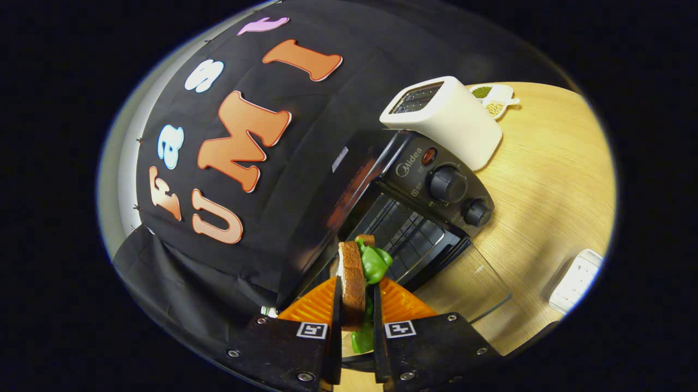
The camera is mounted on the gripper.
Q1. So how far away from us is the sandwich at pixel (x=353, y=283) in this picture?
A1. About 0.10 metres.

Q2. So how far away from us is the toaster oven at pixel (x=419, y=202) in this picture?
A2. About 0.14 metres.

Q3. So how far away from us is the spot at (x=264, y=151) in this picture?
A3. About 0.51 metres.

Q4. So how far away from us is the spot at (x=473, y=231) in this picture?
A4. About 0.19 metres.

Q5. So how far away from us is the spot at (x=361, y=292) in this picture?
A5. About 0.10 metres.

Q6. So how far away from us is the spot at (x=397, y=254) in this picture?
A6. About 0.28 metres.

